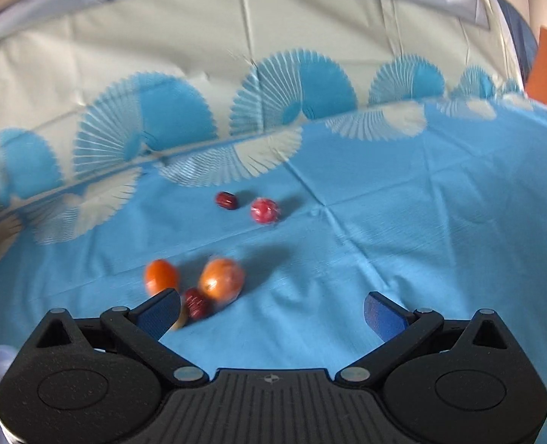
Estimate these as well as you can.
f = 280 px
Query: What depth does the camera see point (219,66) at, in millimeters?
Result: Approx. 434 millimeters
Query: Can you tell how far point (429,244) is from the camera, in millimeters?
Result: Approx. 261 millimeters
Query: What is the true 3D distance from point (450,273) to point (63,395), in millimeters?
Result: Approx. 286 millimeters
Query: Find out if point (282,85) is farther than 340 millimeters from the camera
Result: Yes
